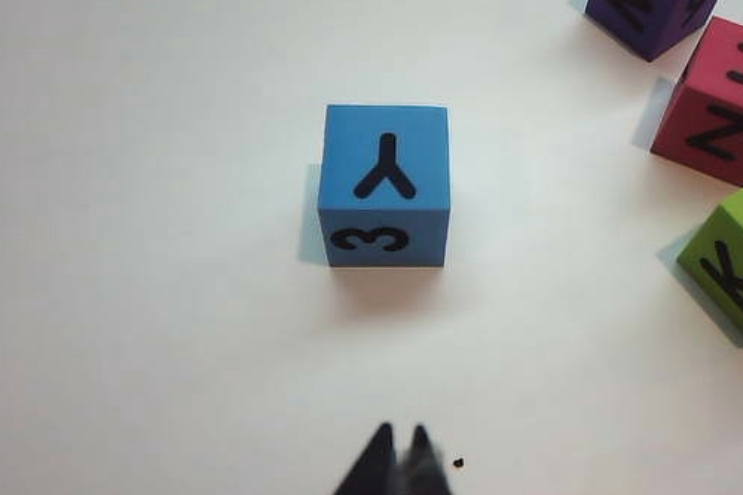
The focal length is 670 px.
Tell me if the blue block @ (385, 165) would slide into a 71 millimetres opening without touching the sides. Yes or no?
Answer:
Yes.
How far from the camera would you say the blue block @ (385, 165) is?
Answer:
It's roughly 263 millimetres from the lens.
